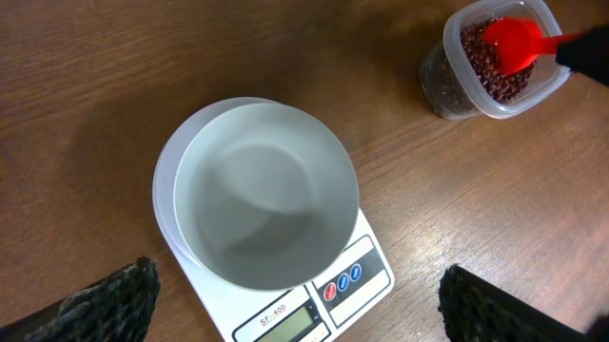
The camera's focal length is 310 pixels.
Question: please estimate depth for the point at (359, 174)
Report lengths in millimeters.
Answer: 314 mm

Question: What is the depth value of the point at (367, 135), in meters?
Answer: 0.325 m

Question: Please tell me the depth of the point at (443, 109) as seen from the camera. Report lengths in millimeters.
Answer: 348 mm

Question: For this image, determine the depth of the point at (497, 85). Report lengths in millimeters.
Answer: 320 mm

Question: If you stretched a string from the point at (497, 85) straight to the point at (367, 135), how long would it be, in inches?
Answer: 5.7 in

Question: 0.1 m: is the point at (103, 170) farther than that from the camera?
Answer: yes

